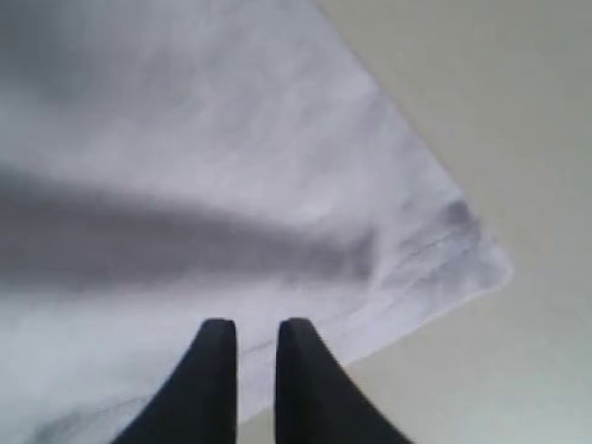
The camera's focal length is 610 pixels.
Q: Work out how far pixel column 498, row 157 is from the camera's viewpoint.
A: Maybe 17.8 cm.
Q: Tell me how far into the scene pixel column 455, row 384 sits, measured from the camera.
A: Roughly 19.2 cm.
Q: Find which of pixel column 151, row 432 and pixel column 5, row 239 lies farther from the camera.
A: Probably pixel column 5, row 239.
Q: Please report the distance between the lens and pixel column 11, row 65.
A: 14.5 cm or so.
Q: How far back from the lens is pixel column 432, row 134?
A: Pixel column 432, row 134 sits about 17.2 cm away.
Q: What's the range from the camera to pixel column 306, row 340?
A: Roughly 10.7 cm from the viewpoint.
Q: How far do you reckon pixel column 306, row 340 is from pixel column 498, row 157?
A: Close to 9.8 cm.
